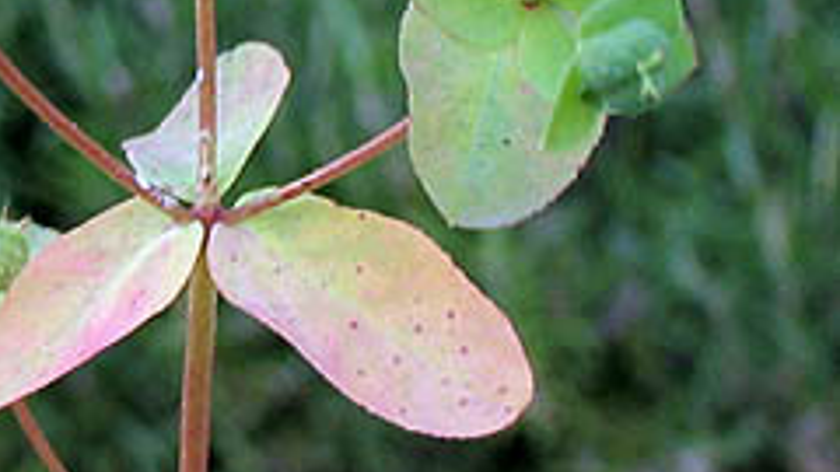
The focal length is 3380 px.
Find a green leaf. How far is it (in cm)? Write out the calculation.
Pixel: (376, 316)
Edge pixels: (215, 225), (523, 407)
Size in pixels = √((523 − 215)² + (407 − 225)²) = 358 px
True size ≈ 1.9 cm
Depth = focal length × true size / size in pixels = 3380 × 1.9 / 358 = 17.9 cm
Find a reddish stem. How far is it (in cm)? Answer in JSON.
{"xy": [19, 75], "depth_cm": 17.3}
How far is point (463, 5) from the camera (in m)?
0.164
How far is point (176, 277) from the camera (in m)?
0.179
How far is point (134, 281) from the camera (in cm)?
18.0
